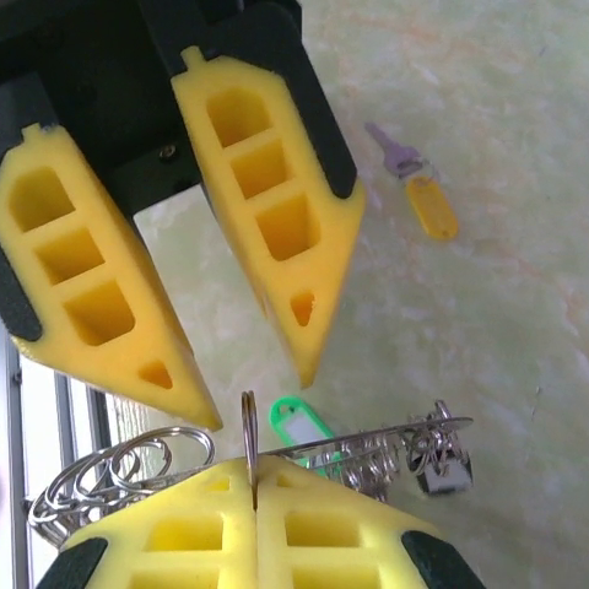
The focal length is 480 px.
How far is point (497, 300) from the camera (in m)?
0.277
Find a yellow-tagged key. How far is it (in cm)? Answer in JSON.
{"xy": [431, 205], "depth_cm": 30.7}
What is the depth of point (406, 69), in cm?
36.3
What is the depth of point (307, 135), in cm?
9.1
